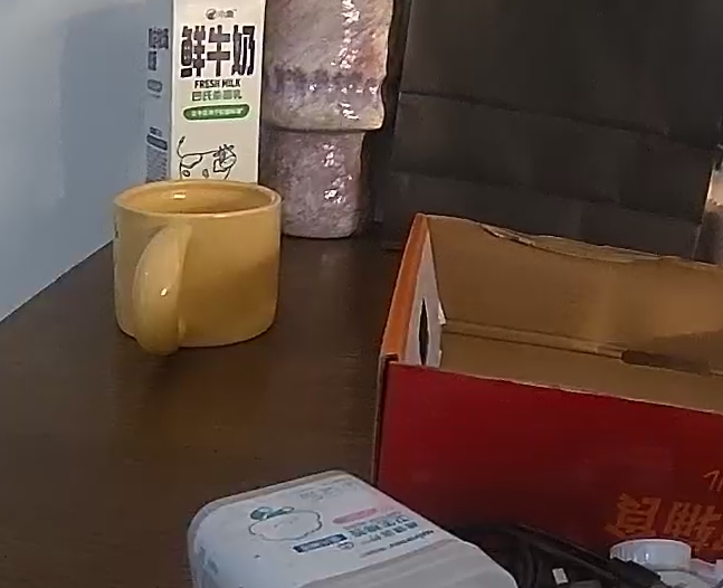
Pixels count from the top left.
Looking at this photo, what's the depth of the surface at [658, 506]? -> About 27.9 centimeters.
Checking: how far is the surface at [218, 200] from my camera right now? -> About 51.4 centimeters from the camera.
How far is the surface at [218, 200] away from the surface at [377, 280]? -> Approximately 13.8 centimeters.
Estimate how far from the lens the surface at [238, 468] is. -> Roughly 34.1 centimeters.
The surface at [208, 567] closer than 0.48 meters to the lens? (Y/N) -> Y
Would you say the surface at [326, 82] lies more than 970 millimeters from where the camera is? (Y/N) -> N
